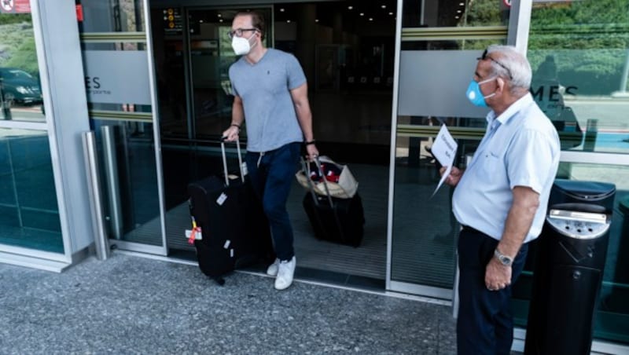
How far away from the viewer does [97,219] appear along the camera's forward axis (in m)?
3.74

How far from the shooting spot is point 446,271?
320 cm

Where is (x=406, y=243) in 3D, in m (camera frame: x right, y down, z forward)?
(0.64, 0.46, 3.27)

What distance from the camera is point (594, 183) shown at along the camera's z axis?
217 centimetres

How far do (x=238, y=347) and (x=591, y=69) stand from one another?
240 centimetres

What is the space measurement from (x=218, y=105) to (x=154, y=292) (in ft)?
17.5

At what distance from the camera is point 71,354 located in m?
2.61

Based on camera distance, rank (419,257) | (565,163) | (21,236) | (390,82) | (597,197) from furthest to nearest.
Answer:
(390,82) → (21,236) → (419,257) → (565,163) → (597,197)

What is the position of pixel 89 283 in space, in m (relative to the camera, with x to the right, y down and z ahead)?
(-1.61, 0.76, 3.38)

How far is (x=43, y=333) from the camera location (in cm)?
280

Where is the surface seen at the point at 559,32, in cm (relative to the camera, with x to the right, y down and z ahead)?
(126, -75, 245)

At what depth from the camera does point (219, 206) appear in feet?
10.5

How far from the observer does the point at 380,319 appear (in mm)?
2941

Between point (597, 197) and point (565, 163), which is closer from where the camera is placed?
point (597, 197)

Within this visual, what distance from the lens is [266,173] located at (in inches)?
128

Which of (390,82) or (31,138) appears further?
(390,82)

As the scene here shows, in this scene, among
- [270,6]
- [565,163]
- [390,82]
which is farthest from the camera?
[390,82]

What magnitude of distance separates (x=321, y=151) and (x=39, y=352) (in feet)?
20.0

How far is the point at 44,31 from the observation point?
3.25m

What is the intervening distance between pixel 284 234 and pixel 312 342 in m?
0.81

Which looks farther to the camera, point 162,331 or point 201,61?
point 201,61

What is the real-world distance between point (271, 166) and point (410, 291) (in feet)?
4.16

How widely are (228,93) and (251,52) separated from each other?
16.8ft
